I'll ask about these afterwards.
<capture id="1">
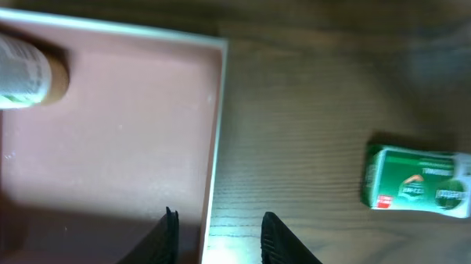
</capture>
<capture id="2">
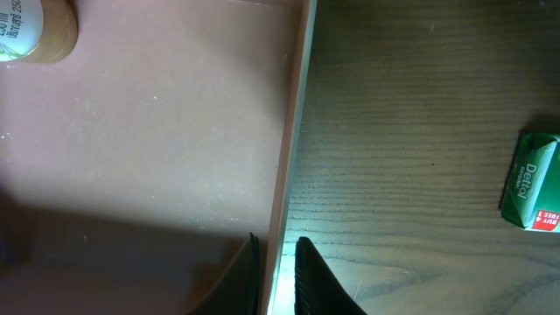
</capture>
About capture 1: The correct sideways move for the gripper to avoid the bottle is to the right.
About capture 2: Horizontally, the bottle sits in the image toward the left.
